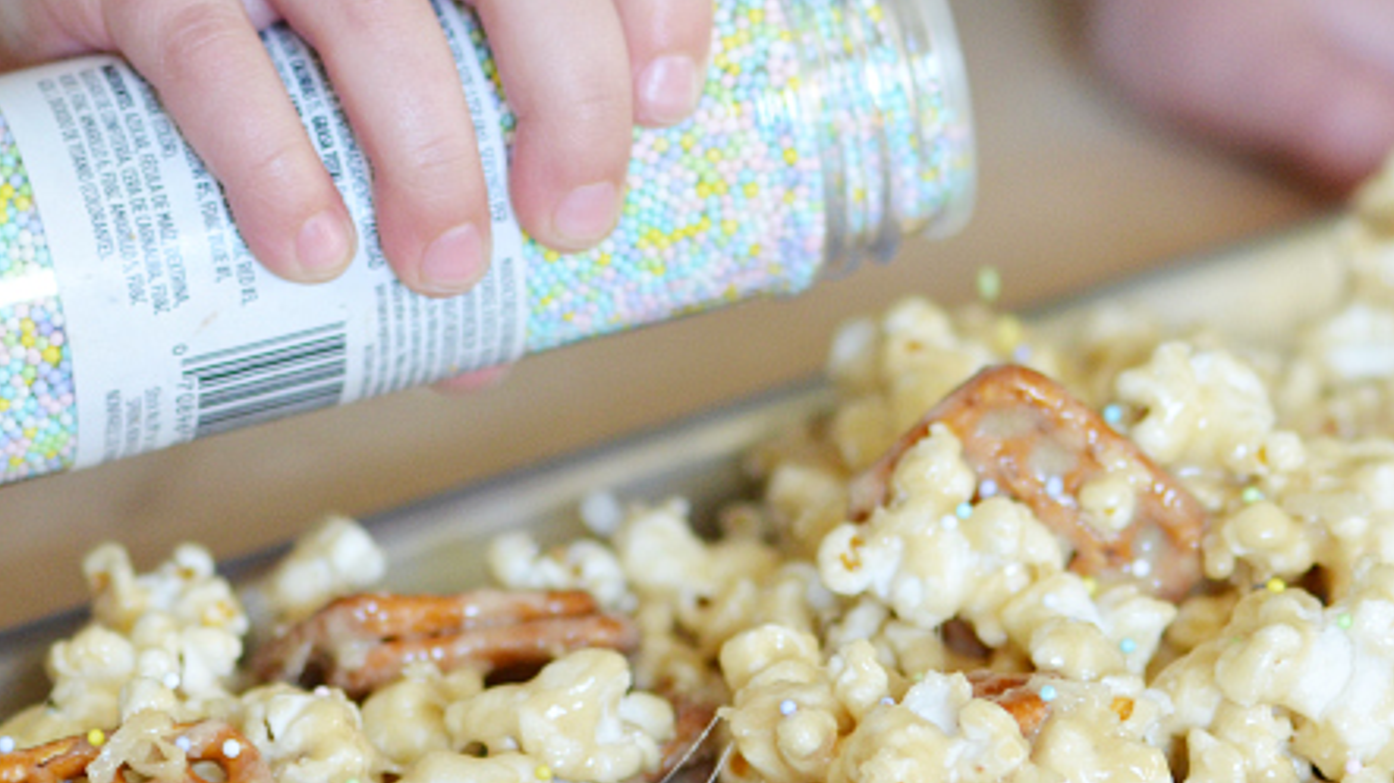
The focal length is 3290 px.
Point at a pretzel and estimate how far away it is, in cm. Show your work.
Position in the image: (1055, 476)
Opposite edges: (929, 410), (1197, 548)
Size in pixels = √((1197 - 929)² + (548 - 410)²) = 301 px
True size ≈ 2.6 cm
Depth = focal length · true size / size in pixels = 3290 · 2.6 / 301 = 28.4 cm
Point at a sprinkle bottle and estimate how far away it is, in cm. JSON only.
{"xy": [171, 312], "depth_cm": 27.7}
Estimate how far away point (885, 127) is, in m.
0.303
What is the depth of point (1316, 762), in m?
0.273
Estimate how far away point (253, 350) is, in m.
0.281
